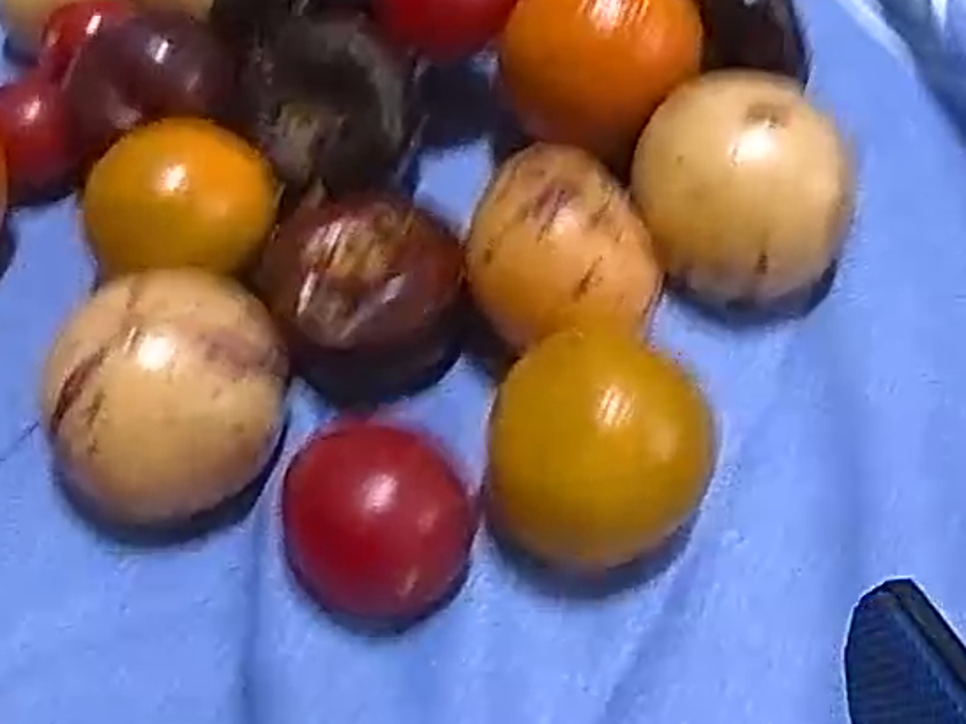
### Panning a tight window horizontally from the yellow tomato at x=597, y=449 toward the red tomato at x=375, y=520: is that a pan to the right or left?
left

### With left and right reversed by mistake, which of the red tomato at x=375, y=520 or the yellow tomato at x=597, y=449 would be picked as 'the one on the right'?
the red tomato

